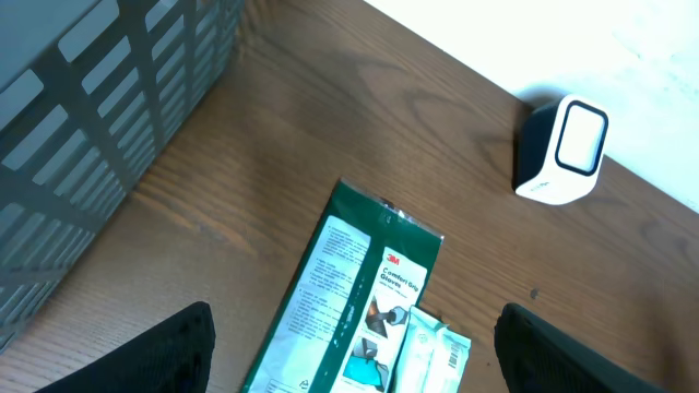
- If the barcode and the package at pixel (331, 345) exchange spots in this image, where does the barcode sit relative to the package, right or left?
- left
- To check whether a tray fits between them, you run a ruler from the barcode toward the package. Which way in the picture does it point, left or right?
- left
